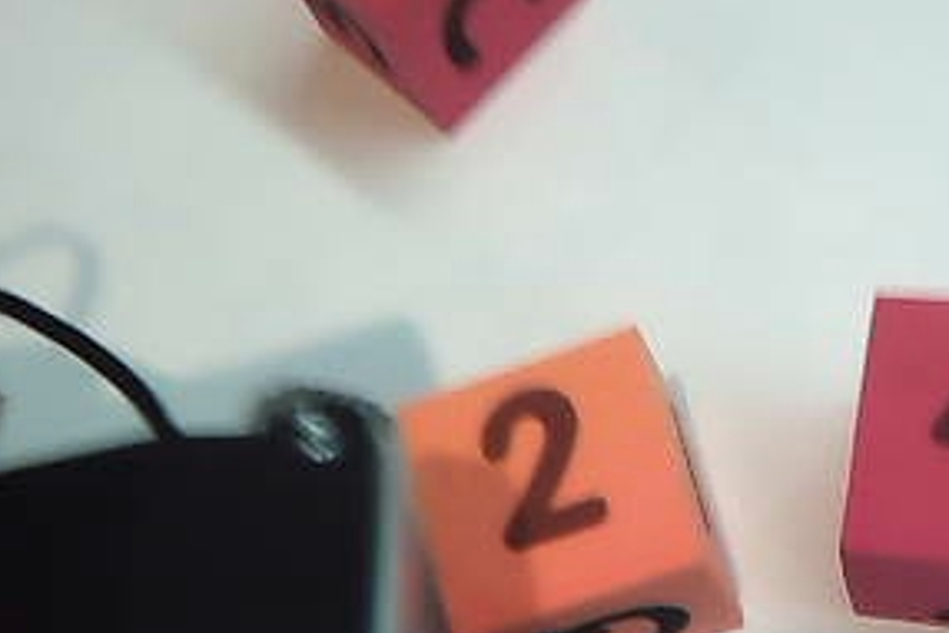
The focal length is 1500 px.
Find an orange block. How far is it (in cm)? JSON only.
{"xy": [575, 555], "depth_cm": 27.9}
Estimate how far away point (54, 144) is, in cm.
40.3
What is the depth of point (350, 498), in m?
0.192
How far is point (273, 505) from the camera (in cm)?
19.1
